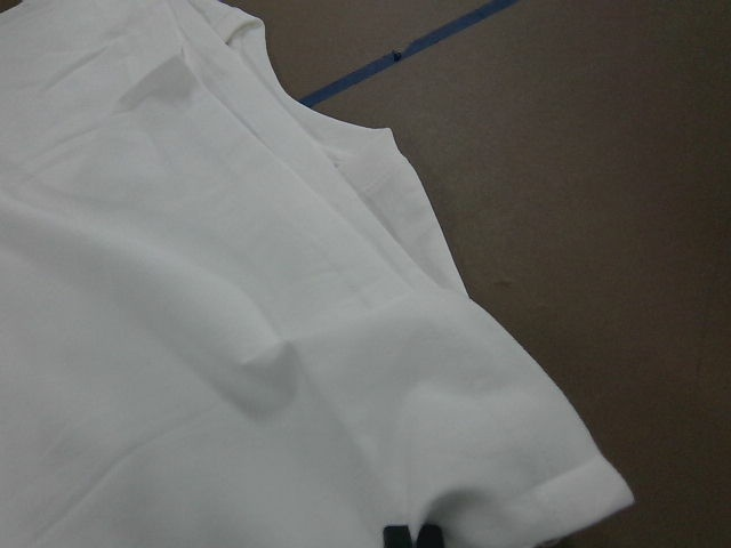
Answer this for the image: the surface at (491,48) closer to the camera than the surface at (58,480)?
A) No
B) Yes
A) No
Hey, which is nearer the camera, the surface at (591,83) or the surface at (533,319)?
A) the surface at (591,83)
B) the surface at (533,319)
B) the surface at (533,319)
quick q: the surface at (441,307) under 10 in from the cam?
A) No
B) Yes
B) Yes
